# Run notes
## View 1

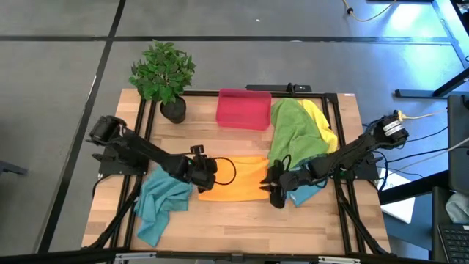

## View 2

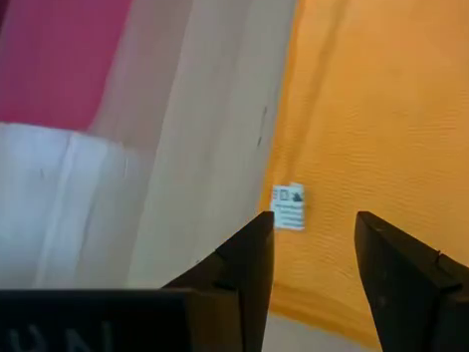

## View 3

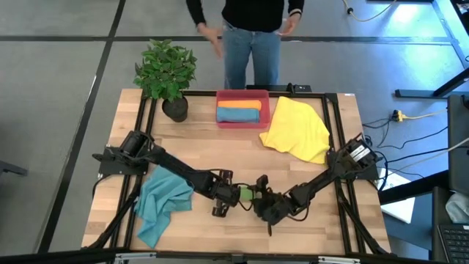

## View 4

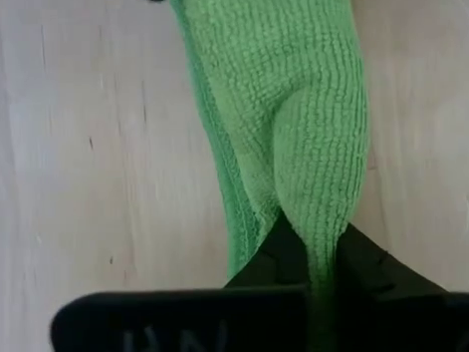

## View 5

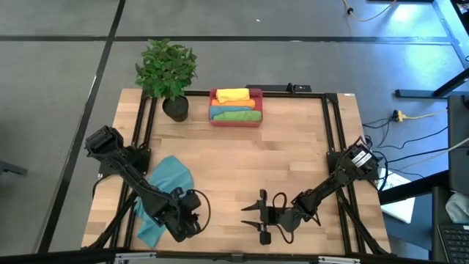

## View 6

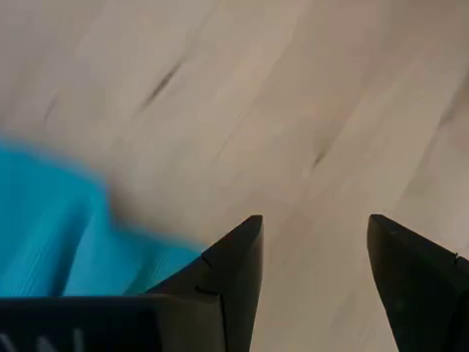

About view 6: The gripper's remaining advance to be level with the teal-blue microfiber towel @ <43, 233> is 2.2 cm.
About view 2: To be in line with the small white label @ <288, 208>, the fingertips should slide 0.8 cm to the left.
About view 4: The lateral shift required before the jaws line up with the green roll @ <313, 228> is 0.2 cm to the left.
